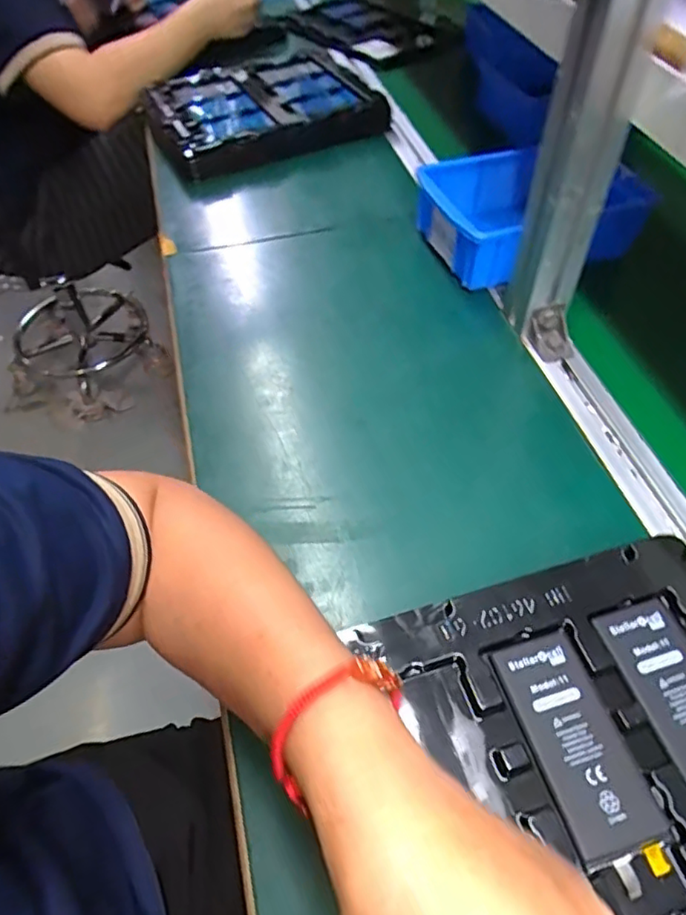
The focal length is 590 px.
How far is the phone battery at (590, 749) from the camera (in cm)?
28.3
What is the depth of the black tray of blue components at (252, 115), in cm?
79.9
